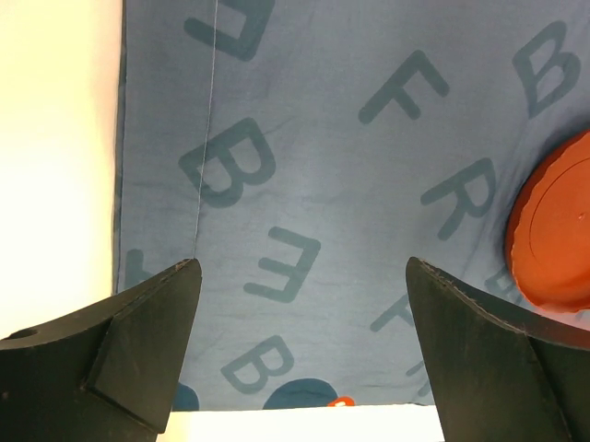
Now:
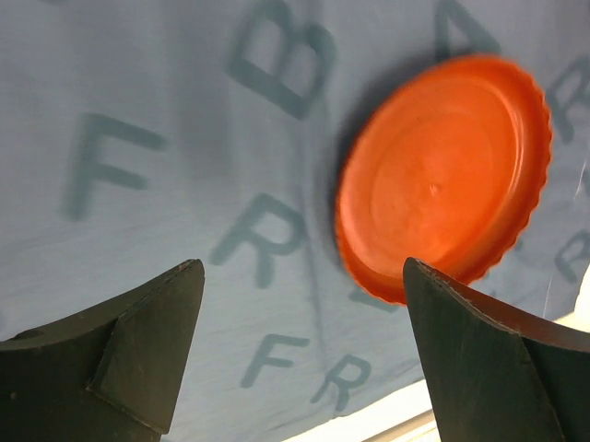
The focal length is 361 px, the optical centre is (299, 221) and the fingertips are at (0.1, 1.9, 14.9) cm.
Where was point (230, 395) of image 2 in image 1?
[359, 332]
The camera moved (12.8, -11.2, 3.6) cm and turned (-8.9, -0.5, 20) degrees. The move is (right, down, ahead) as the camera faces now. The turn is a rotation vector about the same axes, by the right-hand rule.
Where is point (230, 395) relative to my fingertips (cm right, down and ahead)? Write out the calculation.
Same point in image 1: (359, 332)
Lens distortion: small
With the camera's turn undone = (359, 332) rotated by (8.9, 0.5, -20) degrees = (384, 248)
Disparity in x = 384 - 230 = 154 px
Pixels from centre = 384 - 299 = 85 px
Depth = (focal length * move right - pixels from centre * move ahead) / disparity = (361 * 12.8 - 85 * 3.6) / 154 = (4620.8 - 306) / 154 = 4314.8 / 154 = 28.0 cm
Right of the camera = (x - centre x) * depth / focal length = (230 - 299) * 28.0 / 361 = -5.4 cm
Down from the camera = (y - centre y) * depth / focal length = (395 - 221) * 28.0 / 361 = 13.5 cm
From the fingertips = (right, down, depth) - fingertips = (-5.4, 13.5, 28.0) - (0.1, 1.9, 14.9) = (-5.5, 11.6, 13.1) cm
Between the fingers? no
